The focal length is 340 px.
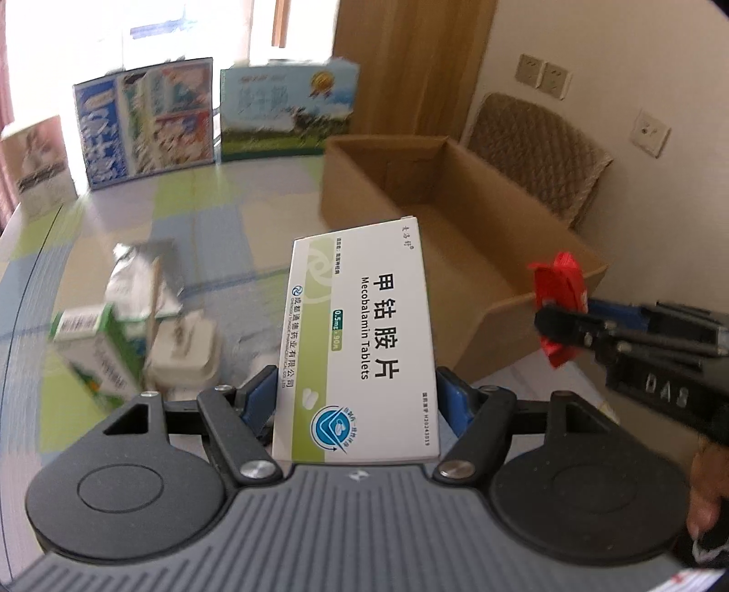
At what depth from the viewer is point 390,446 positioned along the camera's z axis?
11.0 cm

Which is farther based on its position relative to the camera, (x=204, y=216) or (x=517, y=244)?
(x=204, y=216)

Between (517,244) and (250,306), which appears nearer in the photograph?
(250,306)

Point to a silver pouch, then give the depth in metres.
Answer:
[137,273], 0.285 metres

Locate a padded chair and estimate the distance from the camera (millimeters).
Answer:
(538, 155), 710 millimeters

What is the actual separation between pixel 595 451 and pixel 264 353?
1.000ft

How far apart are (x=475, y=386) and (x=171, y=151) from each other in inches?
24.24

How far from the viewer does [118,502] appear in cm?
4.1

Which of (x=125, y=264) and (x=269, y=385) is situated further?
(x=125, y=264)

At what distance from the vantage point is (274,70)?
502 millimetres

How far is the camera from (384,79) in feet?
2.398

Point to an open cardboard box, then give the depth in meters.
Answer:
[456,219], 0.524 meters

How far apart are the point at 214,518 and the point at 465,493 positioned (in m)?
0.045

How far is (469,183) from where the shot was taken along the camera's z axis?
1.553ft

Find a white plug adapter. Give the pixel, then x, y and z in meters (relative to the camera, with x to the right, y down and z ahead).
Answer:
(187, 360), at (-0.137, 0.057, 0.245)

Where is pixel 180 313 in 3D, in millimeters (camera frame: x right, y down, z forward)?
(-163, 22, 281)

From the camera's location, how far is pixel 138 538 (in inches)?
1.37

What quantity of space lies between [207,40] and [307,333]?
1.711m

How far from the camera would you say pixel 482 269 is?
46.8cm

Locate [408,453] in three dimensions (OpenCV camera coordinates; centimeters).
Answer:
(1.7, 5.6, 10.7)

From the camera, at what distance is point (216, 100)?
1.640ft
